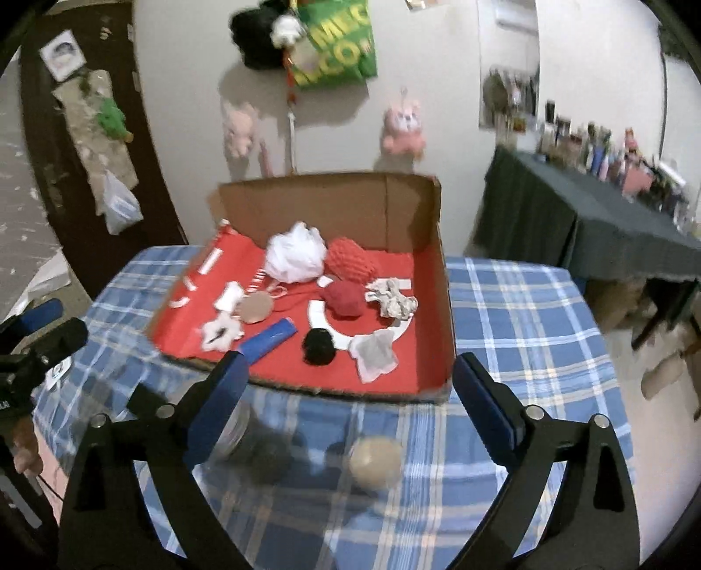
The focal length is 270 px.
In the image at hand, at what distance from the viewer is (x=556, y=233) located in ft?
1.881

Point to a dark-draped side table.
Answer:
[614, 219]

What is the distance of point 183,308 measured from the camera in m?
0.339

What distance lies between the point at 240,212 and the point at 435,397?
0.407 metres

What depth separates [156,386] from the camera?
27.3 centimetres

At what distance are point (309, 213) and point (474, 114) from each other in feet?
3.232

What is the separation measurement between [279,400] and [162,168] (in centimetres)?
169.0

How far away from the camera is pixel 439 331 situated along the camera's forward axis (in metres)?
0.278

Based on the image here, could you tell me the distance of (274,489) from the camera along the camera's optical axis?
0.189 metres

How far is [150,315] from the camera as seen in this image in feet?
1.225

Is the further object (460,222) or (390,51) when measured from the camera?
(460,222)

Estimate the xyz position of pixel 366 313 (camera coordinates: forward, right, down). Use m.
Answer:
(0.349, 0.023, 0.043)

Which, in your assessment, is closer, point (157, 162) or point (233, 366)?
point (233, 366)

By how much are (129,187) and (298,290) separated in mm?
1382

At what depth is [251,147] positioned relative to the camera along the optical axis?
3.648 ft

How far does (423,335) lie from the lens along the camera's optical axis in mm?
308

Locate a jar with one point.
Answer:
[239,432]

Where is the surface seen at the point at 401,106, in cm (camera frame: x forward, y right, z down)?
(93.4, 21.9, -71.1)

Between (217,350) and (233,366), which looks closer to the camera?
(233,366)
